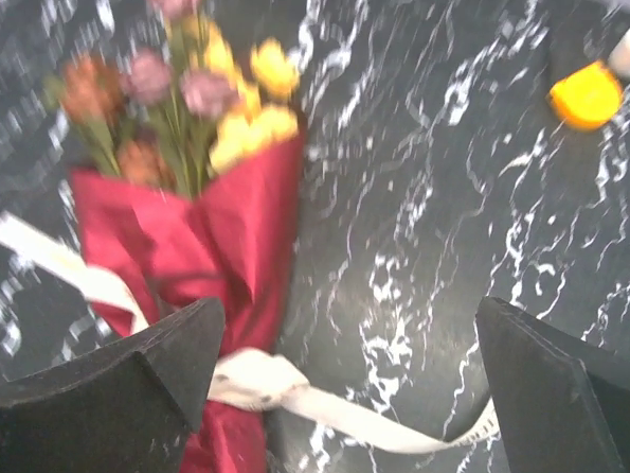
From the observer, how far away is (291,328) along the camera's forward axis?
41.7 cm

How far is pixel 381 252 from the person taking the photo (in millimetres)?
424

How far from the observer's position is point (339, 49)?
1.586ft

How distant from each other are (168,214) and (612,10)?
1.622ft

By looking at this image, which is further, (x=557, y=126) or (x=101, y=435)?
(x=557, y=126)

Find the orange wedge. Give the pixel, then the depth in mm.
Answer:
(586, 94), 422 mm

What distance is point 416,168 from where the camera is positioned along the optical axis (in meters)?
0.441

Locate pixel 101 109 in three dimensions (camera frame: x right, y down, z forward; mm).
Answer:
(-188, -112, 425)

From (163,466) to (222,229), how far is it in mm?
271

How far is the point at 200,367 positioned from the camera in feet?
0.427

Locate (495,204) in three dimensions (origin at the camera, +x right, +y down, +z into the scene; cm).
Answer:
(17.2, -3.1, 42.4)

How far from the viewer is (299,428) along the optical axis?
394 mm

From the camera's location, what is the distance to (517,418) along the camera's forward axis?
4.25 inches

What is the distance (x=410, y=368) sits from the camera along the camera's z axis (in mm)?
396

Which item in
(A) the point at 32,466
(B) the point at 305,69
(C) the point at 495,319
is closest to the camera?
(A) the point at 32,466

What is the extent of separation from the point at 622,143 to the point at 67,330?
1.830 ft

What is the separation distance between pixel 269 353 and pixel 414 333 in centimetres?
12.8

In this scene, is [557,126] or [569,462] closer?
[569,462]
